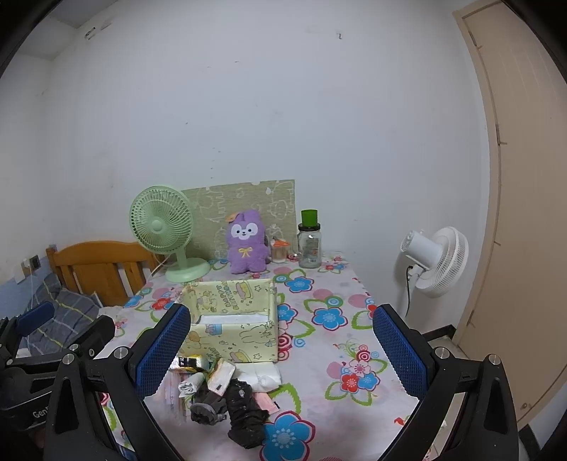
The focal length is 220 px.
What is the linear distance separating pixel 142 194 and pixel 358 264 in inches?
32.86

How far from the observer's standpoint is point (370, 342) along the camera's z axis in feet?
1.228

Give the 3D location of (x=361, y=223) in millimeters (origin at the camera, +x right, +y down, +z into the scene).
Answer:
(316, -76, 820)

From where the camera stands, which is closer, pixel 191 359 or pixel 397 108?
pixel 191 359

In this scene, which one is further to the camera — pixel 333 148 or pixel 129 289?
pixel 129 289

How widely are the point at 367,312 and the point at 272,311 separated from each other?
249 millimetres

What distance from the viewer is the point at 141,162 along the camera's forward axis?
2.305 feet

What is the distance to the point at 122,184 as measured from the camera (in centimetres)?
72.2

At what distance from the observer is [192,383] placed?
258 mm

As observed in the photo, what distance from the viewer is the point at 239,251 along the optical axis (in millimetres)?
698

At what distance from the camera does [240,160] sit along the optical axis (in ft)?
2.397

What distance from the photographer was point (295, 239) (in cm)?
83.2

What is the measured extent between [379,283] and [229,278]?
0.653 metres

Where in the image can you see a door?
[525,213]

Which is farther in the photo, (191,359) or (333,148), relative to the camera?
(333,148)

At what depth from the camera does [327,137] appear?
2.335ft

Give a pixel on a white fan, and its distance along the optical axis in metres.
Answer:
(438,261), 0.655 metres

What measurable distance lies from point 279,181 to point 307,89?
0.369 meters

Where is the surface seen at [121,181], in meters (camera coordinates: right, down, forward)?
(-0.680, -0.260, 0.718)
